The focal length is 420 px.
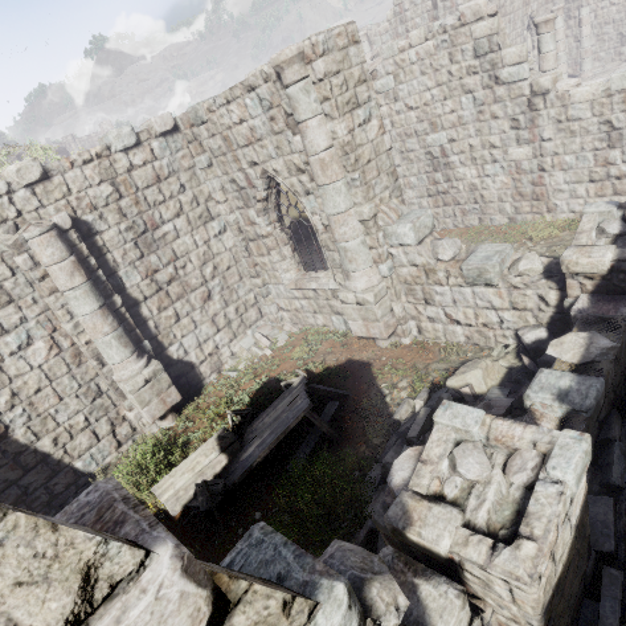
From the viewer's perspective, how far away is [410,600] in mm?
3160

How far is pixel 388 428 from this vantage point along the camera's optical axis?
779cm

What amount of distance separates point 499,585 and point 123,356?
8890 millimetres

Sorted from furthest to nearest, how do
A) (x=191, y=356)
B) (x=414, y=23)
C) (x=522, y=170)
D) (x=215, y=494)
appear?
1. (x=414, y=23)
2. (x=522, y=170)
3. (x=191, y=356)
4. (x=215, y=494)

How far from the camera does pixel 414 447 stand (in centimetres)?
469

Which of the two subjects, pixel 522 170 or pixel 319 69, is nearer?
pixel 319 69

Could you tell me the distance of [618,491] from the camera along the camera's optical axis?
5107 millimetres

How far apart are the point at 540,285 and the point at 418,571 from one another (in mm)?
5770

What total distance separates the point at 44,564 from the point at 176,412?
34.4 ft

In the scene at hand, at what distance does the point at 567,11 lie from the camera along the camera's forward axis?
26051 mm

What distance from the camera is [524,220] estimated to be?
1364 centimetres

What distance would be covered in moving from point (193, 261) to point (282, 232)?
101 inches

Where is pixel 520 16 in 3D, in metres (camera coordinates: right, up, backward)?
(11.53, 16.46, -24.72)

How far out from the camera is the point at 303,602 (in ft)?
6.08

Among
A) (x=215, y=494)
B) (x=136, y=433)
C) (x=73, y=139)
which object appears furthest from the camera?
(x=73, y=139)

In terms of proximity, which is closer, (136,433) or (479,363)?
(479,363)

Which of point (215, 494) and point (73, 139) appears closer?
point (215, 494)

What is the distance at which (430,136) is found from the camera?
14.3m

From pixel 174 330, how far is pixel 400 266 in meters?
6.19

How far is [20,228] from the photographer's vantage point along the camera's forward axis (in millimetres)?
8752

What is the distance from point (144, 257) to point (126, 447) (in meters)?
4.92

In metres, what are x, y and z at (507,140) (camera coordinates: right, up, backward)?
(5.65, 4.99, -12.76)

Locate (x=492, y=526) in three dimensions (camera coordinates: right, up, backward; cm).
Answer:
(156, -185, -364)
